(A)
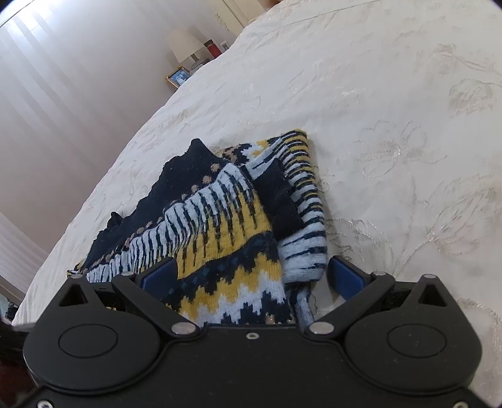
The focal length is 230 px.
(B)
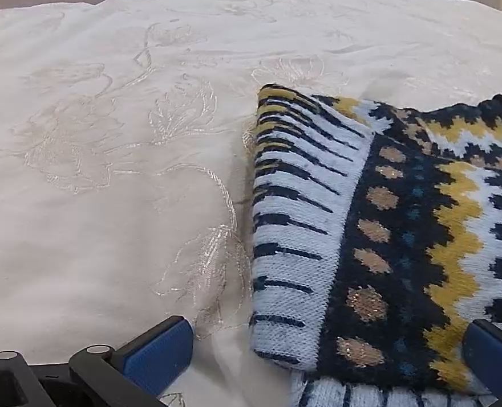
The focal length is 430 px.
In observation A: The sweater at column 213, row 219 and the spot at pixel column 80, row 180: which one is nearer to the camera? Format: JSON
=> {"result": "sweater at column 213, row 219"}
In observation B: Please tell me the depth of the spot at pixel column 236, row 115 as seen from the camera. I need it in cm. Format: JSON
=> {"result_cm": 19.5}
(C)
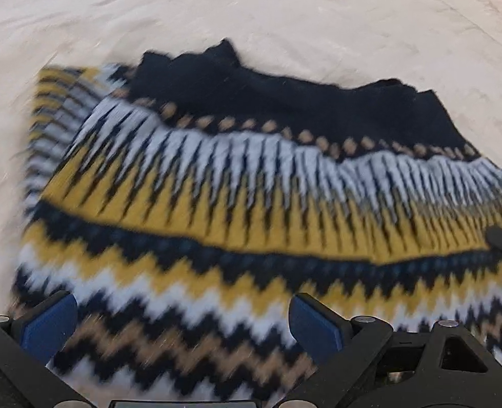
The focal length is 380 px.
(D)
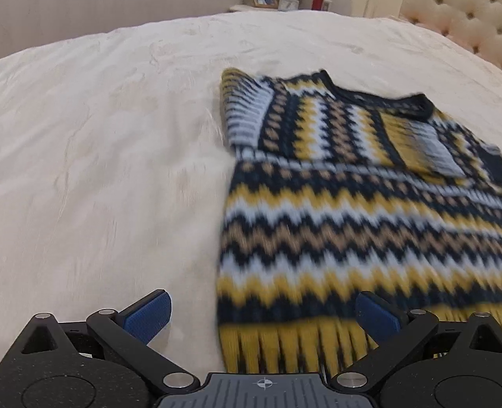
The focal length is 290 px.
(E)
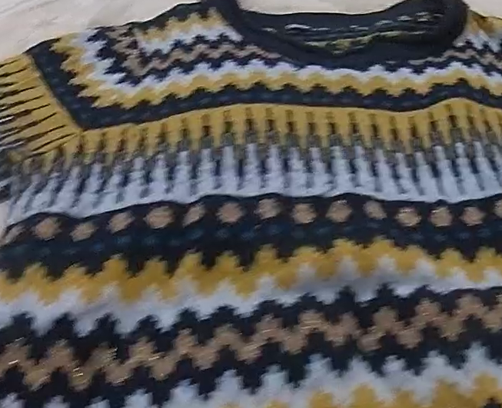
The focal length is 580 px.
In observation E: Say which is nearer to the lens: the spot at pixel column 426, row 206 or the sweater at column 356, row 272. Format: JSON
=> {"result": "sweater at column 356, row 272"}
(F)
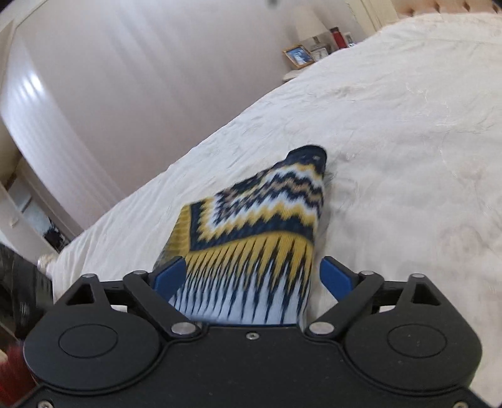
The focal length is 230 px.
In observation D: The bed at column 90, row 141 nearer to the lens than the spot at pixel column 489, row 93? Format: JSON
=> {"result": true}
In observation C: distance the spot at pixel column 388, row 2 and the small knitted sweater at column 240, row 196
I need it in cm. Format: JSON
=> {"result_cm": 54.3}
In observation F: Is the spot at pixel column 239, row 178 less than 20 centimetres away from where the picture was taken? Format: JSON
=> {"result": false}
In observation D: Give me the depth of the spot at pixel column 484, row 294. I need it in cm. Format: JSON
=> {"result_cm": 16.2}
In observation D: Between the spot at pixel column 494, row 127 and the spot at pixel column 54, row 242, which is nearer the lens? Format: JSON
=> {"result": "spot at pixel column 54, row 242"}
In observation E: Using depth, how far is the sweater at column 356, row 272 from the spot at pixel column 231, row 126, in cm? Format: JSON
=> {"result_cm": 10.6}
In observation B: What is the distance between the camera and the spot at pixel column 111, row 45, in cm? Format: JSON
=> {"result_cm": 26.7}
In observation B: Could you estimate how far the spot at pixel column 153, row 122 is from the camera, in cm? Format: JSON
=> {"result_cm": 18.4}
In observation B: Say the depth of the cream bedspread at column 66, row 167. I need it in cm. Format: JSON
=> {"result_cm": 15.5}
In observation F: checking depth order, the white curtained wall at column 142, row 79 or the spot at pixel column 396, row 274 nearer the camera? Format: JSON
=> {"result": "spot at pixel column 396, row 274"}
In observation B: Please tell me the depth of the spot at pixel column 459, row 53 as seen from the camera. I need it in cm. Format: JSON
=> {"result_cm": 35.6}
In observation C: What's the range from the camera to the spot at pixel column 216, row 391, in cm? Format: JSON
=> {"result_cm": 14.0}
